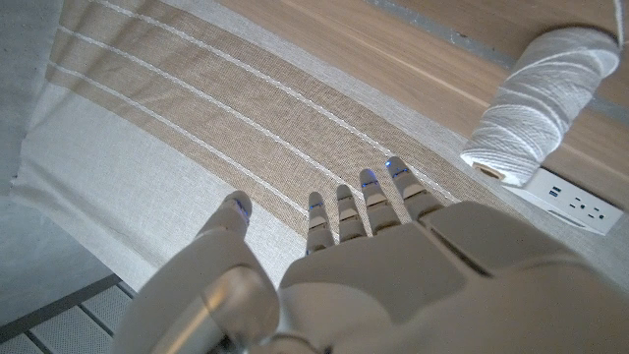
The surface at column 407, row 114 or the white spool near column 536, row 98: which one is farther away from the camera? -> surface at column 407, row 114
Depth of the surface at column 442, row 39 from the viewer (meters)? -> 0.232
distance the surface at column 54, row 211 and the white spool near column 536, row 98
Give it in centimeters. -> 120.2
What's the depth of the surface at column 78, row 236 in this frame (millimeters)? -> 733
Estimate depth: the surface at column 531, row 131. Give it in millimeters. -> 154
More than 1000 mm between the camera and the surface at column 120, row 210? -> no
